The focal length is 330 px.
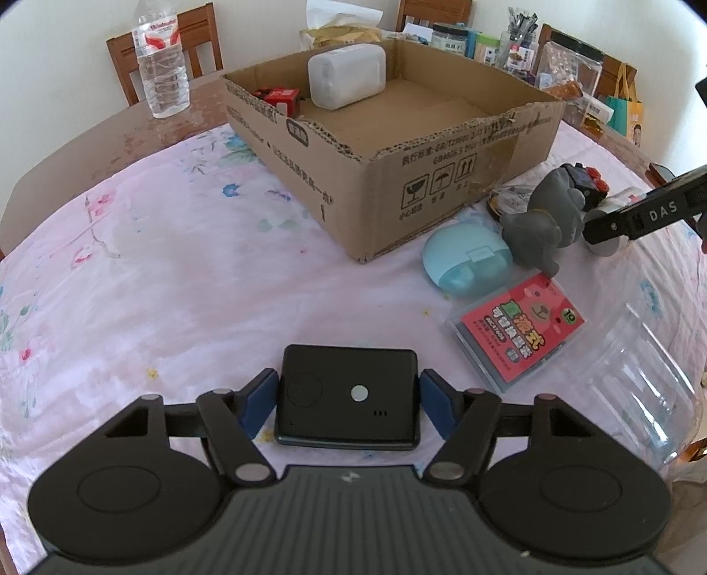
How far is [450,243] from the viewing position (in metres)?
0.186

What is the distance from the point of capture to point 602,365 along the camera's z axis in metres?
0.160

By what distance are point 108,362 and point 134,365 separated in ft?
0.072

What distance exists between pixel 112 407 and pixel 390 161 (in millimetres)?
198

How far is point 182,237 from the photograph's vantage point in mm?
214

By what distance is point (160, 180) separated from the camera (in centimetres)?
25.7

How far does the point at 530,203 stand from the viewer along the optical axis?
194 millimetres

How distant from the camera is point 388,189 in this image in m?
0.162

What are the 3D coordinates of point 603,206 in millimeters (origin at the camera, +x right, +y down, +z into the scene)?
(203, -73, 198)

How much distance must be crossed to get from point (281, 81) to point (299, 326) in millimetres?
285

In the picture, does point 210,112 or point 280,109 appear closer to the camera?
point 280,109

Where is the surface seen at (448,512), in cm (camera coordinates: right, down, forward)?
(1.7, 3.8, 4.7)

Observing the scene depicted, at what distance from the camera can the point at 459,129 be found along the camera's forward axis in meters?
0.162

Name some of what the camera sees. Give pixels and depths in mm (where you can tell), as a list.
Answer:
- teal round case [466, 263]: 179 mm
- open cardboard box [460, 177]: 198 mm
- water bottle [161, 67]
- red card pack [522, 330]: 166 mm
- small red cube [281, 97]: 266 mm
- white case [347, 82]: 286 mm

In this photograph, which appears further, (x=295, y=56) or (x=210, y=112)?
(x=210, y=112)

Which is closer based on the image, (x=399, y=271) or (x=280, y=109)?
(x=399, y=271)

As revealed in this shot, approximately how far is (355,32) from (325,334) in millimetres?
549

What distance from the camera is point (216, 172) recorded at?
0.264 m
